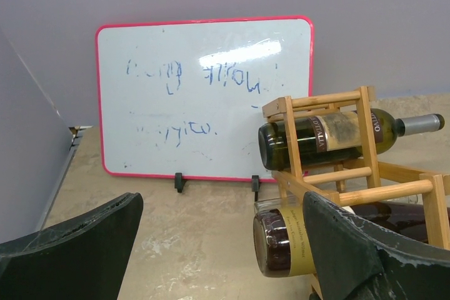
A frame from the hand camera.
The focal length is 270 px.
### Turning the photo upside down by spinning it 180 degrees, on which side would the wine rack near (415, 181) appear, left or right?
left

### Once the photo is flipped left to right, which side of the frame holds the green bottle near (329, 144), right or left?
left

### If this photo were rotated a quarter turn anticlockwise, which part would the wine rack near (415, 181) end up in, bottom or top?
top

